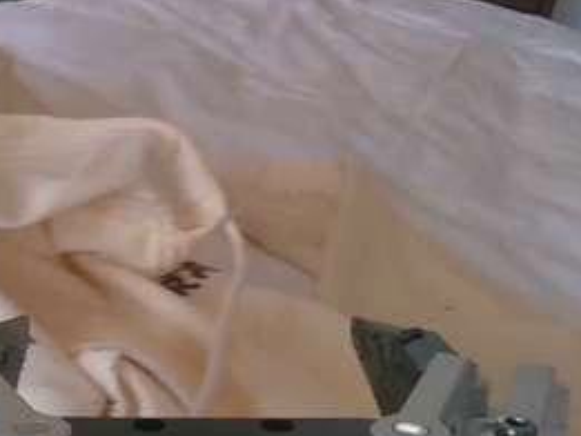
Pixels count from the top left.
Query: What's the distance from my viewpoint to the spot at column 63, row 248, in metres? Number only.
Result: 0.344
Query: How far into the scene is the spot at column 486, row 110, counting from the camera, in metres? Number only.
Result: 0.848
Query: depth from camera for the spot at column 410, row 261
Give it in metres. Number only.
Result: 0.477
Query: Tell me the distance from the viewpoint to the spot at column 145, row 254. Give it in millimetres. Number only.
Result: 338
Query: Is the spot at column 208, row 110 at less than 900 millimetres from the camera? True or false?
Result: True
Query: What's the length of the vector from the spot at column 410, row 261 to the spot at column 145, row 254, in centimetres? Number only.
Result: 18.2
